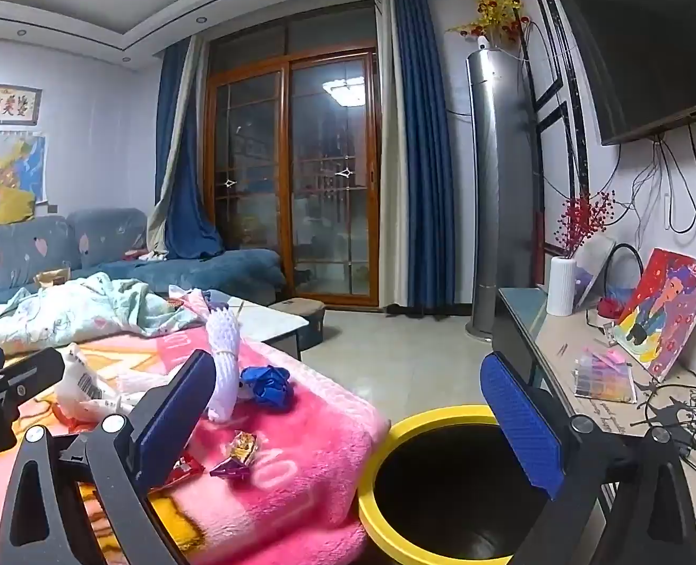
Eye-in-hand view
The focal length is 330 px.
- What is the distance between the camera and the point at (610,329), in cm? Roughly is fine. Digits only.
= 70
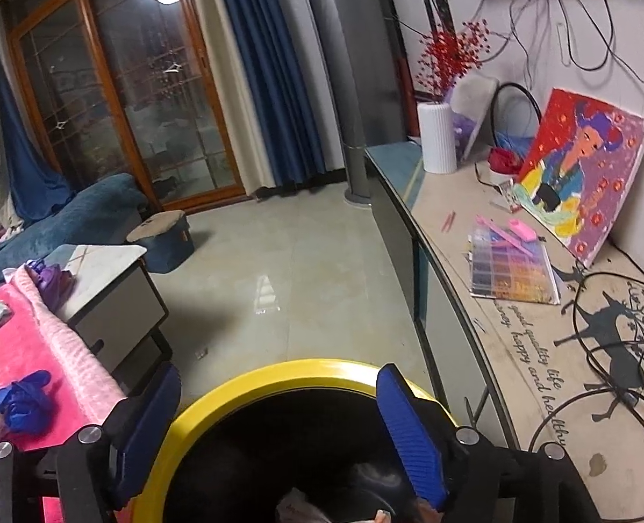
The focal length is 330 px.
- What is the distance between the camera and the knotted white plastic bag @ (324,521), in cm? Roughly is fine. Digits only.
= 33
